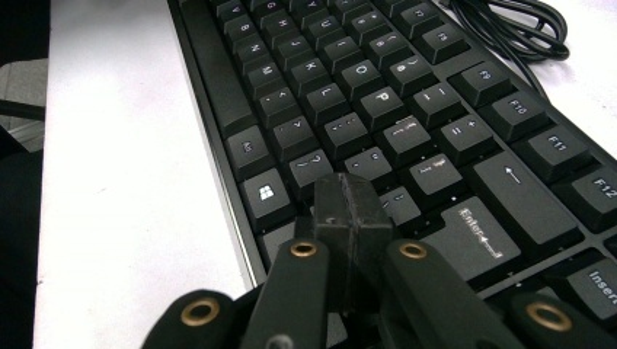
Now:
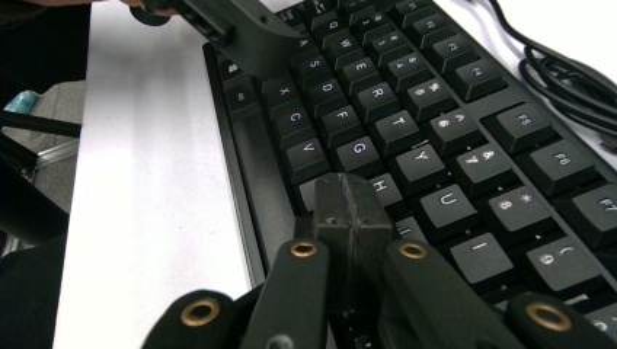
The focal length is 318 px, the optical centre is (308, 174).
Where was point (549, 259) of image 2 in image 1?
[381, 43]
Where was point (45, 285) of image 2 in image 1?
[24, 178]
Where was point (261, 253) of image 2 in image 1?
[200, 76]
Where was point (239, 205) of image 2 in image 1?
[185, 52]
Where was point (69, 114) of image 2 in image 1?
[22, 98]
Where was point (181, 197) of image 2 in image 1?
[141, 64]
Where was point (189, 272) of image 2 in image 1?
[149, 106]
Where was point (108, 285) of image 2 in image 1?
[84, 123]
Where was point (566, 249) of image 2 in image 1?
[392, 37]
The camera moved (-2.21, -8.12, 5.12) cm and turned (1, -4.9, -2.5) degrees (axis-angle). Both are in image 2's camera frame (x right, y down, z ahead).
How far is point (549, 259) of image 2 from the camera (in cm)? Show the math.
Match in image 1: (381, 43)
Lens distortion: small
Without the rotation = (381, 43) rotated by (-1, 4.9, 2.5) degrees = (415, 50)
Shift in y = 50 - 259 = -209 px
Pixels from centre = 50 - 174 = -124 px
Depth = (focal length * move down - pixels from centre * move ahead) / shift = (318 * (-8.12) - (-124) * 5.12) / (-209) = (-2582.16 - (-634.88)) / (-209) = -1947.28 / (-209) = 9.3 cm
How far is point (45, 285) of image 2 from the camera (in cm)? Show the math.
Match in image 1: (24, 178)
Lens distortion: small
Without the rotation = (24, 178) rotated by (-1, 4.9, 2.5) degrees = (69, 172)
Shift in y = 172 - 285 = -113 px
Pixels from centre = 172 - 174 = -2 px
Depth = (focal length * move down - pixels from centre * move ahead) / shift = (318 * (-8.12) - (-2) * 5.12) / (-113) = (-2582.16 - (-10.24)) / (-113) = -2571.92 / (-113) = 22.8 cm
